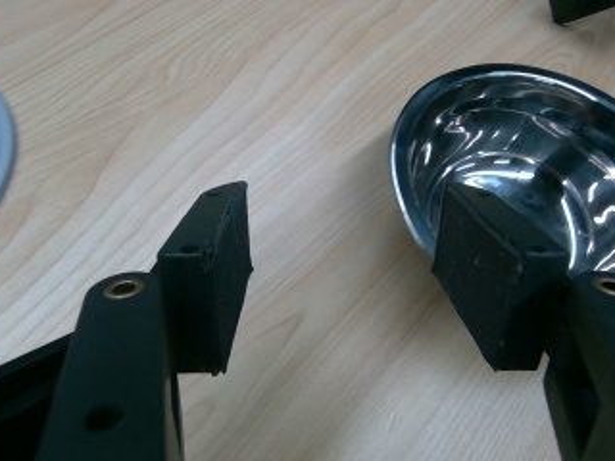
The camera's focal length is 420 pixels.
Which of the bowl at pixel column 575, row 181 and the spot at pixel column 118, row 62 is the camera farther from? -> The spot at pixel column 118, row 62
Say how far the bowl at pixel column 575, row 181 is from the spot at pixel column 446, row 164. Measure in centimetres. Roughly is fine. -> Around 7 cm
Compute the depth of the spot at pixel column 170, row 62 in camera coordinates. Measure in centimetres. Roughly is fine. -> Around 25 cm
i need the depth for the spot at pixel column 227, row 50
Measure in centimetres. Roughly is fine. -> Around 26 cm
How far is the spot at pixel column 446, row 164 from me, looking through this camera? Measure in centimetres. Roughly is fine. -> Around 21 cm
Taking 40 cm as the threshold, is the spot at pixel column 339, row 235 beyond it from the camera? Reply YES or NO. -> NO
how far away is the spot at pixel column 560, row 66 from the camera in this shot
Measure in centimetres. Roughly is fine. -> Around 27 cm
